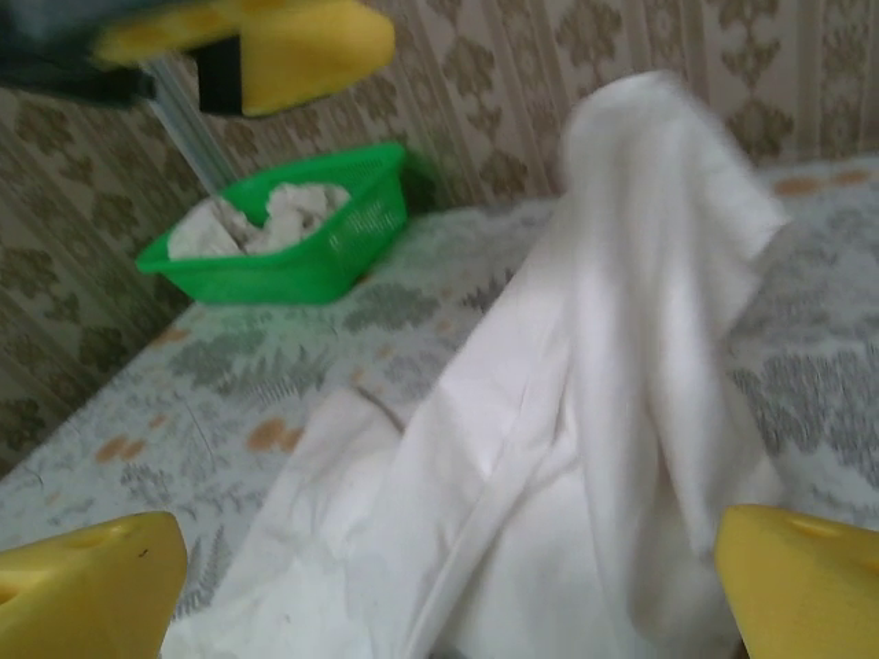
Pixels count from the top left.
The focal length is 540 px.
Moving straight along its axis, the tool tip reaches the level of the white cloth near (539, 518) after 4.8 inches.
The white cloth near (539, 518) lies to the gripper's right.
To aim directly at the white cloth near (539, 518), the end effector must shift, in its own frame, down.
